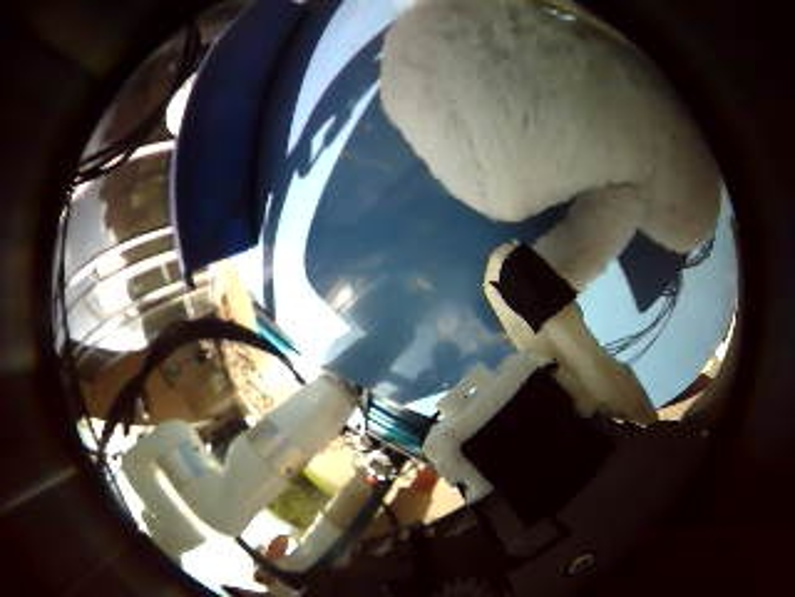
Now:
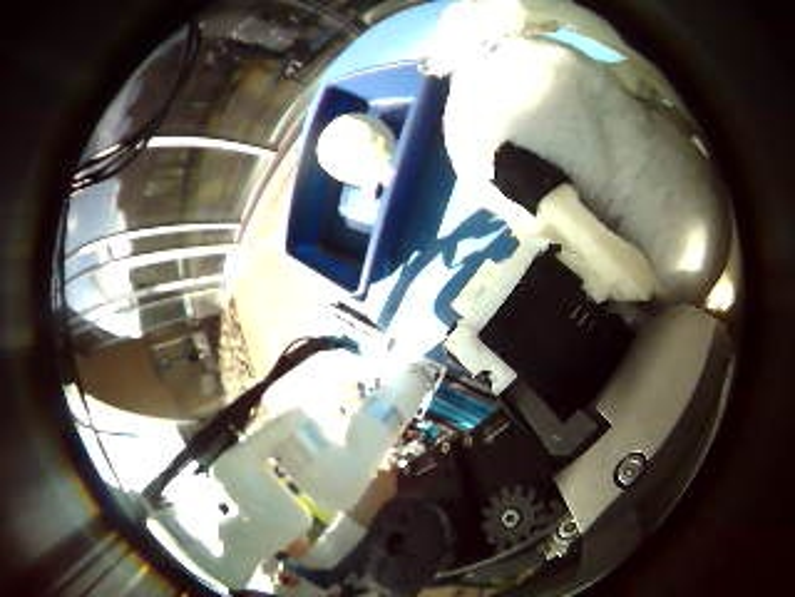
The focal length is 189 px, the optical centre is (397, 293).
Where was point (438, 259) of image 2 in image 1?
[289, 200]
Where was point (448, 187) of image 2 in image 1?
[295, 84]
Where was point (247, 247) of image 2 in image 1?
hidden
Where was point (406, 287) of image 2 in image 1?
[271, 258]
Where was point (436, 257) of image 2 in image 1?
[286, 197]
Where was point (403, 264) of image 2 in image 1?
[262, 224]
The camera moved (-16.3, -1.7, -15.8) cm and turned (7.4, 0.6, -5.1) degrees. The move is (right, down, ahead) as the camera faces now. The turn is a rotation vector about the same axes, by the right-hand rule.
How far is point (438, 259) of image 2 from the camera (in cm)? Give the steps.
Same point in image 1: (289, 200)
Lens distortion: too large to triangulate
Depth by eye ≈ 31.4 cm
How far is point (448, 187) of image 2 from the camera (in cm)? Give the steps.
Same point in image 1: (295, 84)
Lens distortion: too large to triangulate
Depth by eye ≈ 27.9 cm
